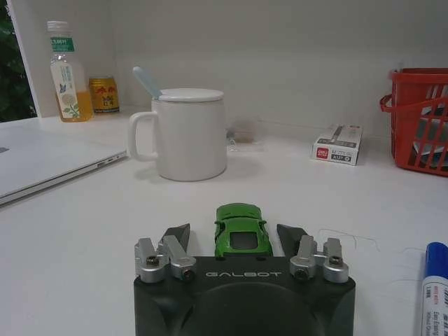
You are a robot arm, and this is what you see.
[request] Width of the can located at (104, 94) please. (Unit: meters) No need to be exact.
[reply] My estimate is 0.06 meters.
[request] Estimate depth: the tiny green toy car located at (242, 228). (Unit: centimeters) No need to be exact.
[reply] Around 19 centimeters.
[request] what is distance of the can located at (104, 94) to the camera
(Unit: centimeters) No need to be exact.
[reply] Approximately 66 centimeters.
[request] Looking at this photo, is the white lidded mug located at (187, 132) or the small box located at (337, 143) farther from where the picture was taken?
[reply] The small box sits farther back.
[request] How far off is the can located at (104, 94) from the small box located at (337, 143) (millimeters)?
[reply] roughly 544 millimeters
